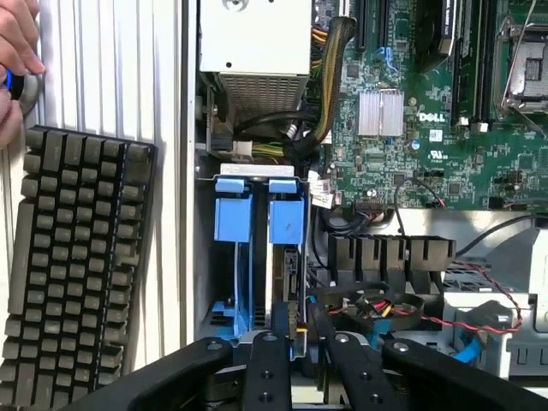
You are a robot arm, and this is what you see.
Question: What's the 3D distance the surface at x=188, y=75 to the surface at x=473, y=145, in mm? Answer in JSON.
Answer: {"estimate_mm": 298}

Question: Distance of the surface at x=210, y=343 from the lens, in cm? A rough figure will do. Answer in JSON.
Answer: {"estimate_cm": 10}

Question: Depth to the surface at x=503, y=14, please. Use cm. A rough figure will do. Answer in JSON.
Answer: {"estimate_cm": 33}

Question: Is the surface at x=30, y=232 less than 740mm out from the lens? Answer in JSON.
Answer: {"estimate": true}

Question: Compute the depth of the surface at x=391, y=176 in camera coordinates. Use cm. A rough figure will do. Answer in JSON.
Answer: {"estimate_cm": 35}

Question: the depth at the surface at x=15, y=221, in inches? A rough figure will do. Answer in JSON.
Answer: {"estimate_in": 14}

